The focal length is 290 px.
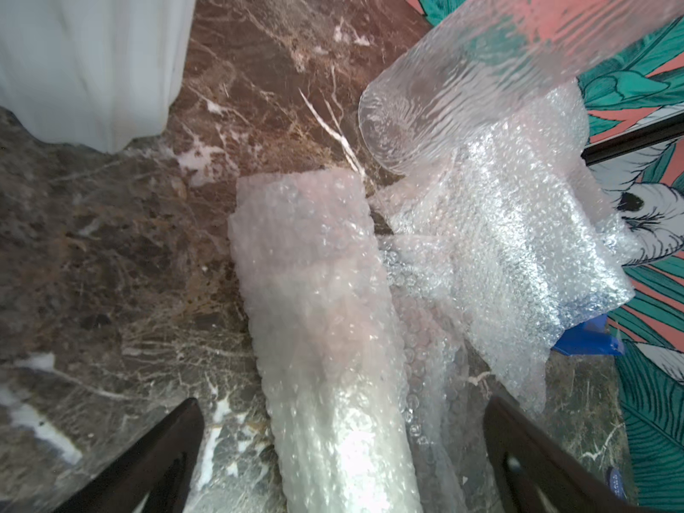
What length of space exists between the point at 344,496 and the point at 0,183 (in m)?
0.195

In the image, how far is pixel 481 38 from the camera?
16.5 centimetres

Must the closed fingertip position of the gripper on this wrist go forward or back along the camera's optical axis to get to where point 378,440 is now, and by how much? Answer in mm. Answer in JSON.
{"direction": "forward", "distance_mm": 40}

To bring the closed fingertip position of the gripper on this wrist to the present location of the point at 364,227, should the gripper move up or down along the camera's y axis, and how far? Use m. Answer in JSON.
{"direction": "up", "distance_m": 0.063}

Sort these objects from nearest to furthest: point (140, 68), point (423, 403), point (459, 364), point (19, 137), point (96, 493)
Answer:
point (96, 493) < point (140, 68) < point (19, 137) < point (423, 403) < point (459, 364)

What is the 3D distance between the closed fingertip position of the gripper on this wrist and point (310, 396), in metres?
0.043

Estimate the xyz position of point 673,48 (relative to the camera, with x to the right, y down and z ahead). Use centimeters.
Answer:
(47.5, -27.9, 40.5)

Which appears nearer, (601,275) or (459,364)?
(459,364)

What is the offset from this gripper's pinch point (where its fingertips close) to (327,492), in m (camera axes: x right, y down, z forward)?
(-0.006, 0.052, 0.036)

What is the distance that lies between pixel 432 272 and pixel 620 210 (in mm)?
600

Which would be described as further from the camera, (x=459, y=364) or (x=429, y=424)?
(x=459, y=364)

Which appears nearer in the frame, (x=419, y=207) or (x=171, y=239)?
(x=171, y=239)

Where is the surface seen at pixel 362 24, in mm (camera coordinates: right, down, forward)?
(20, -205, 266)

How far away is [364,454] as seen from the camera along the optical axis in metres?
0.133

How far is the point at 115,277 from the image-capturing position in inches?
5.43

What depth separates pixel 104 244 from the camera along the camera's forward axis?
13.7cm

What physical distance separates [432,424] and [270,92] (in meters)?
0.273

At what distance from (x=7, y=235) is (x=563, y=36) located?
27.5 centimetres

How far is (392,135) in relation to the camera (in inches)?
9.43

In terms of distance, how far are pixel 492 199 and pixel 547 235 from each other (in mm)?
70

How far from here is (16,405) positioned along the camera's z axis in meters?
0.115

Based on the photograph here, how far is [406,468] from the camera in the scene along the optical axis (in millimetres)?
145

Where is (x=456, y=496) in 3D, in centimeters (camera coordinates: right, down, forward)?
(9.6, 18.9, 24.6)

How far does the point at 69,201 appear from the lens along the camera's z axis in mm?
132

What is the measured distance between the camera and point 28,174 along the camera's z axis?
12.5 cm

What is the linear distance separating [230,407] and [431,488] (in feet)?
0.583

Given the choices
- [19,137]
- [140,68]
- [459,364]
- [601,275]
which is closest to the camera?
[140,68]
